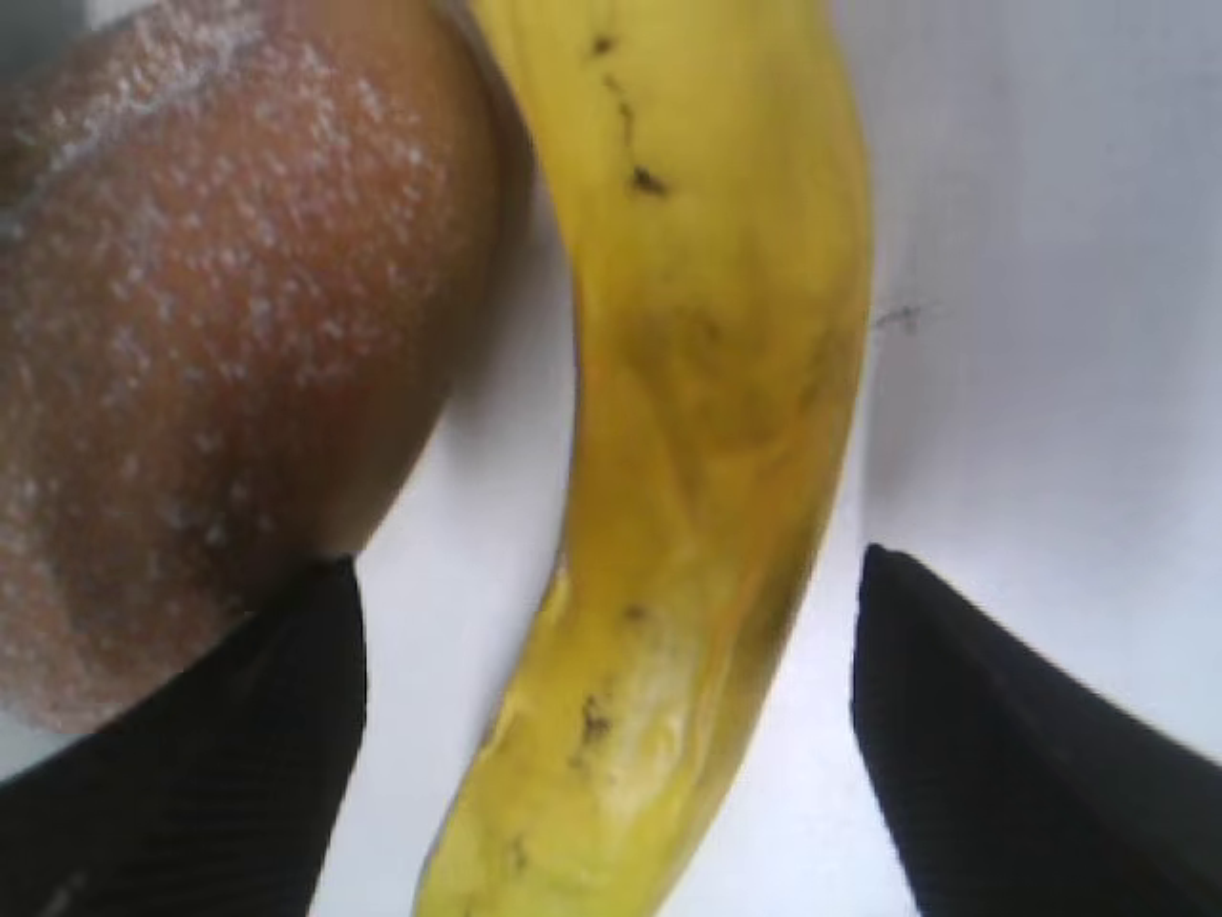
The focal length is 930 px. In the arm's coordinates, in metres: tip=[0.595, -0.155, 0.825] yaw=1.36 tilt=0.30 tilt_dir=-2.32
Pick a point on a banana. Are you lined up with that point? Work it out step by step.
Banana: pixel (669, 440)
Where the gripper would land: (606, 620)
Offset right in the picture ≈ 0.009 m
Offset up in the picture ≈ 0.026 m
Picture right, in the arm's axes = (cos(yaw), sin(yaw)) = (cos(1.36), sin(1.36)) = (0.209, 0.978)
Picture up, in the arm's axes = (-sin(yaw), cos(yaw)) = (-0.978, 0.209)
Move = offset right × picture right + offset up × picture up = 0.009 × (0.209, 0.978) + 0.026 × (-0.978, 0.209) = (-0.024, 0.014) m
Goal = tip + move = (0.595, -0.155) + (-0.024, 0.014) = (0.571, -0.141) m
Length of the move = √((-0.024)² + 0.014²) = 0.028 m
Lined up (within 0.02 m)? 0.028 ≥ 0.02, so no
